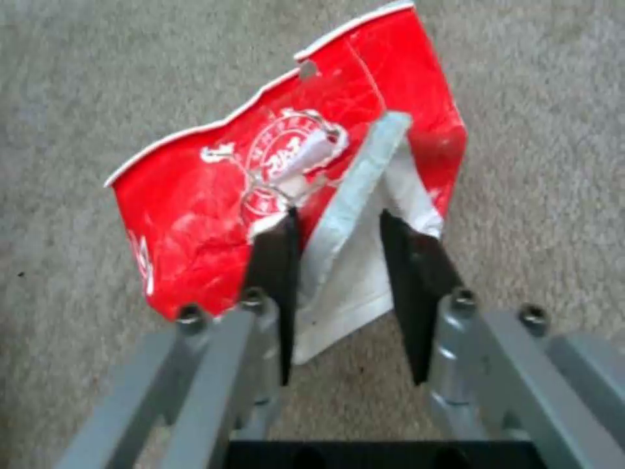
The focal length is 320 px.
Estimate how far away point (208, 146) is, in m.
0.141
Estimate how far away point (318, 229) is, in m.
0.118
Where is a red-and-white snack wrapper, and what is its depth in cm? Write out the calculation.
Location: (254, 167)
Edges: (149, 303), (456, 110)
Size in the image = sqrt((456 - 149)**2 + (303 - 110)**2) = 363 px
Physical size ~ 14.0 cm
Depth = focal length * physical size / size in the image = 320 * 14.0 / 363 = 12.3 cm
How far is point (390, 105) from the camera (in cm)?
13.1
